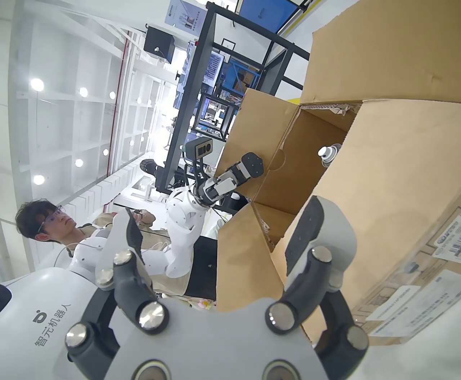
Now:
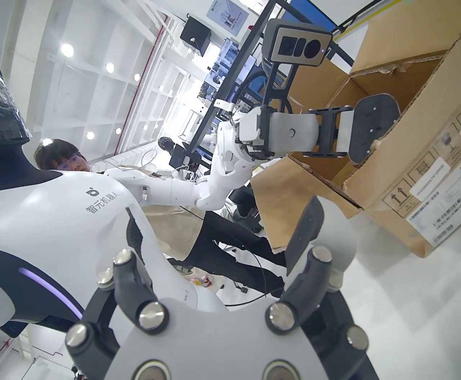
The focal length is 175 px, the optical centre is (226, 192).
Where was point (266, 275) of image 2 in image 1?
hidden
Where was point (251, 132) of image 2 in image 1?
hidden
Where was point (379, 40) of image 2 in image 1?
[326, 65]
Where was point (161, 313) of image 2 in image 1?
on the gripper
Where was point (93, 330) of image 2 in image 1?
on the gripper
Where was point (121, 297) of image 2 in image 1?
on the gripper
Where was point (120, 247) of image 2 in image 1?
on the gripper
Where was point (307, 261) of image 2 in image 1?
on the gripper
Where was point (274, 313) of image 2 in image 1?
on the gripper
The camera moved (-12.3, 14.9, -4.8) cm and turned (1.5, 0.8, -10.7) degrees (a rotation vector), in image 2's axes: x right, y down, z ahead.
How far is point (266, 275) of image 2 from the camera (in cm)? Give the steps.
Same point in image 1: hidden, so can't triangulate
Depth by eye ≈ 114.6 cm
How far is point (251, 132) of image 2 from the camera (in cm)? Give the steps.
Same point in image 1: hidden, so can't triangulate
Depth by eye ≈ 20.3 cm
